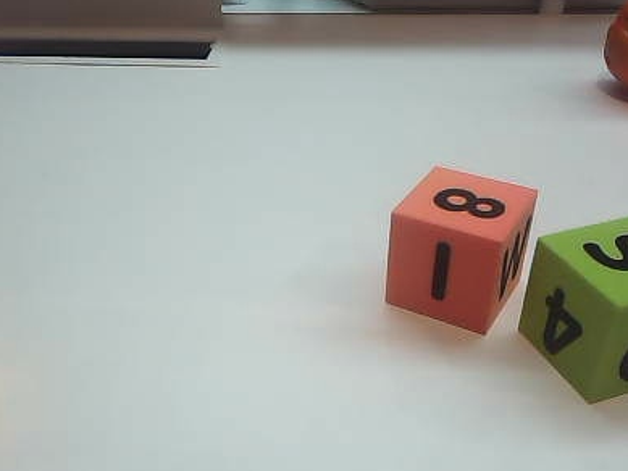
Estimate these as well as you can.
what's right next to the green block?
an orange-pink block
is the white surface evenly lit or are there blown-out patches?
It's mostly even and bright, with a slightly warmer glow toward the bottom.
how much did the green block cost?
Can't tell, the photo doesn't show a price.
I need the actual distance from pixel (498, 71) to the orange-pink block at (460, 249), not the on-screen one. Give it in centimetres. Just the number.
33.8
